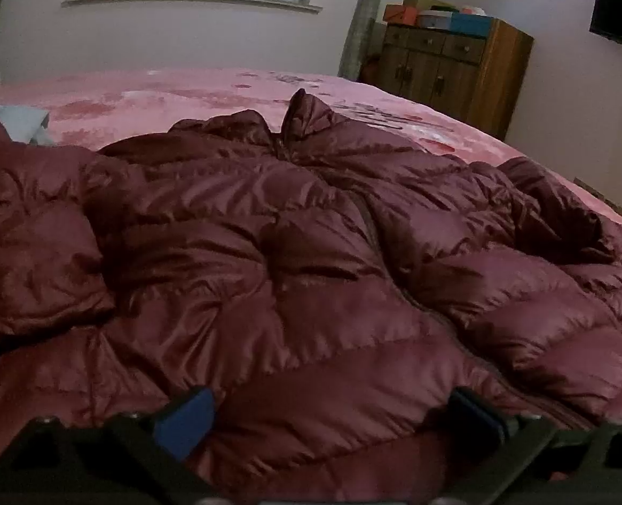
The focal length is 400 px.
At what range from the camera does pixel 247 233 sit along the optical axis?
20.6 cm

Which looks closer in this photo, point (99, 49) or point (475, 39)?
point (475, 39)

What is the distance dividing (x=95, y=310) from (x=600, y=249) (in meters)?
0.359

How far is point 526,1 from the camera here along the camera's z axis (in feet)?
4.698

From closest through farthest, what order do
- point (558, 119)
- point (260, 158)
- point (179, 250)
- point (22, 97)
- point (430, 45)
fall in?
point (179, 250) → point (260, 158) → point (22, 97) → point (558, 119) → point (430, 45)

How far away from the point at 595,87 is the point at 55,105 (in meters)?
1.746

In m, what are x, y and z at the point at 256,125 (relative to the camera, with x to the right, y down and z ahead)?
(-0.051, -0.118, 0.355)

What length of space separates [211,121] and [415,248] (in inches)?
9.25

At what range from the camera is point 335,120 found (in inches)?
14.93

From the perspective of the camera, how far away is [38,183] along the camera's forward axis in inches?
7.16

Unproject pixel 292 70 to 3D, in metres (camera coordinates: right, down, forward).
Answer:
(-0.123, -1.111, 2.248)

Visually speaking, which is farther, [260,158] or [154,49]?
[154,49]

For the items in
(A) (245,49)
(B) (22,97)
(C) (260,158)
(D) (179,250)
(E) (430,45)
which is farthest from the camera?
(A) (245,49)

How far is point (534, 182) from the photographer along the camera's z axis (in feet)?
1.126

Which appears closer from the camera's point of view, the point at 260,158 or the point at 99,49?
the point at 260,158

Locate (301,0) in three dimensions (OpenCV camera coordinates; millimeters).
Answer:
(-74, -1515, 2048)

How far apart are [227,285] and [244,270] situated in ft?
0.043

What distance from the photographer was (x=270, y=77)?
106.6 centimetres

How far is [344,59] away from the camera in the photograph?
89.80 inches

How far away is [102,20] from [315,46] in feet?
4.151

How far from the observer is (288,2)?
198.6cm

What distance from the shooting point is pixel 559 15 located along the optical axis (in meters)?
1.287

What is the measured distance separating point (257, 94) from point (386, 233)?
0.598 metres
